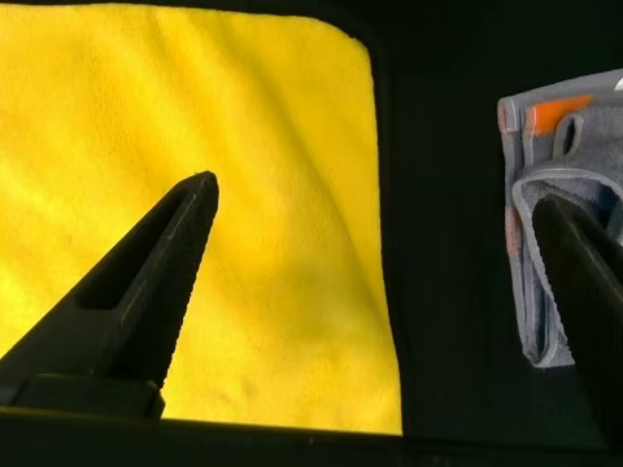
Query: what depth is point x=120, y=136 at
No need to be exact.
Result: Around 9 inches.
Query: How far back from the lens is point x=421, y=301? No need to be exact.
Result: About 10 inches from the camera.
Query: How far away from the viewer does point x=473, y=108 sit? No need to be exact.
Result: That's 10 inches.
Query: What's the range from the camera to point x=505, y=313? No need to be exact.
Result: 10 inches.
